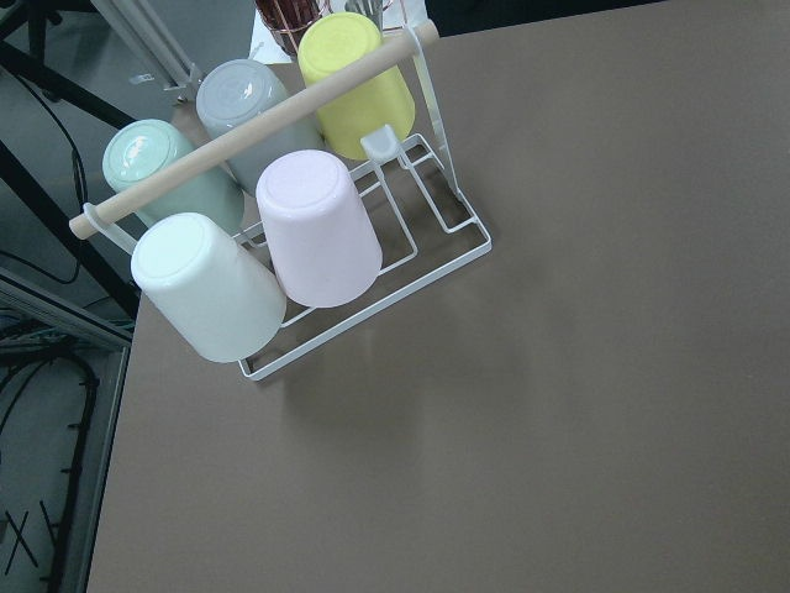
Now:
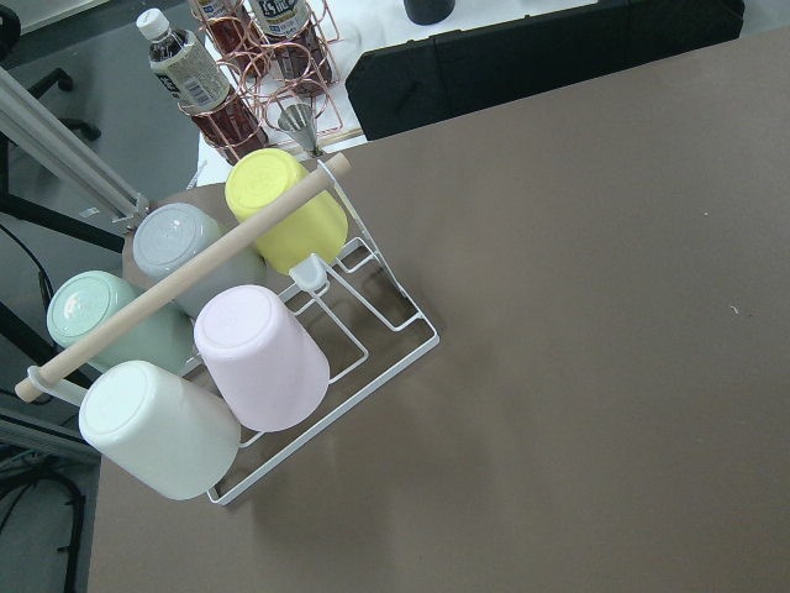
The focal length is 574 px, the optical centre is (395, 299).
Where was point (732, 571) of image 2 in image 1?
[763, 506]
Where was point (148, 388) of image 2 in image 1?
[205, 240]
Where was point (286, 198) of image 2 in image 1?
[367, 61]
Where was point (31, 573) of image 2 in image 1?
[42, 444]
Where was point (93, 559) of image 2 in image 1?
[120, 417]
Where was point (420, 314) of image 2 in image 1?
[475, 219]
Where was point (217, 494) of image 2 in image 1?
[250, 369]
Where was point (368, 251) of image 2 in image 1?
[427, 149]
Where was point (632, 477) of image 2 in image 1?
[674, 404]
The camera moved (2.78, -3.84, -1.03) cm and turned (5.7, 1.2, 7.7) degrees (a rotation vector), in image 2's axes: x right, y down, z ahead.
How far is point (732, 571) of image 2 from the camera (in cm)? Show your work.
In image 1: (763, 506)
Lens distortion: small
With the camera's turn undone = (763, 506) rotated by (-5.7, -1.2, -7.7) degrees = (788, 517)
Parallax in x = 788 - 732 = 56 px
Pixels from centre = 788 - 395 = 393 px
Depth = (focal length * move right - pixels from centre * move ahead) / parallax = (574 * 2.78 - 393 * (-1.03)) / 56 = (1595.72 - (-404.79)) / 56 = 2000.51 / 56 = 35.7 cm
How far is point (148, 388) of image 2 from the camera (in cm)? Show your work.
In image 1: (205, 240)
Lens distortion: small
With the camera's turn undone = (205, 240) rotated by (-5.7, -1.2, -7.7) degrees = (190, 324)
Parallax in y = 324 - 388 = -64 px
Pixels from centre = 324 - 299 = 25 px
Depth = (focal length * move down - pixels from centre * move ahead) / parallax = (574 * (-3.84) - 25 * (-1.03)) / (-64) = (-2204.16 - (-25.75)) / (-64) = -2178.41 / (-64) = 34.0 cm
